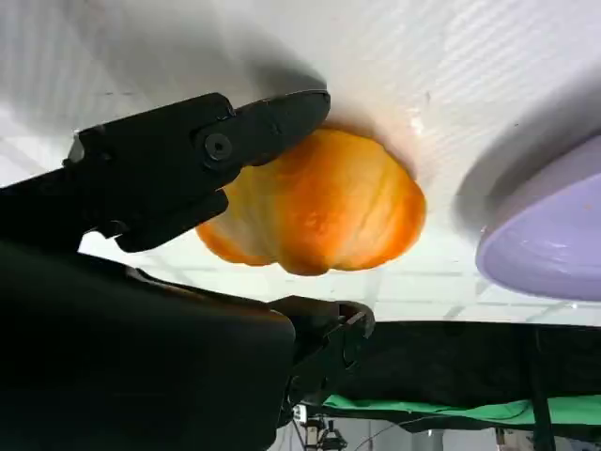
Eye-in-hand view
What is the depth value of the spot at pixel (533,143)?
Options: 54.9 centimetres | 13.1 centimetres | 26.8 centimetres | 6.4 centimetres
13.1 centimetres

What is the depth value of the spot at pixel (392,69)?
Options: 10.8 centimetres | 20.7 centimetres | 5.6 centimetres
10.8 centimetres

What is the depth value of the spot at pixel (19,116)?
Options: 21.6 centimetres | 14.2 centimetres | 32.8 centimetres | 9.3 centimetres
14.2 centimetres

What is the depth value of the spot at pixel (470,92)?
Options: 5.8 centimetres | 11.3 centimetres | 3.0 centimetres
11.3 centimetres

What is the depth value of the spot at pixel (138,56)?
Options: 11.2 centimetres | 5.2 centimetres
11.2 centimetres

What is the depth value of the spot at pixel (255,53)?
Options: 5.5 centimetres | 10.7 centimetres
10.7 centimetres

